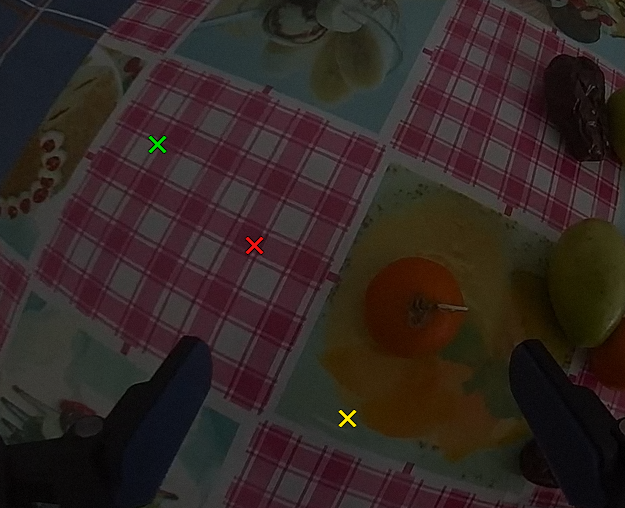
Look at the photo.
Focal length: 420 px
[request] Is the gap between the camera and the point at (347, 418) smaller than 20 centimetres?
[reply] Yes.
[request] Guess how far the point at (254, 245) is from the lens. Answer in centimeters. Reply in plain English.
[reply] 16.2 centimetres, roughly.
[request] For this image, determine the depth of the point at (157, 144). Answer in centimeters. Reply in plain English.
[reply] It's roughly 17.1 centimetres from the lens.
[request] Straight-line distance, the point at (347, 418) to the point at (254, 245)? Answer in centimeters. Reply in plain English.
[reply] I get 7.6 centimetres.
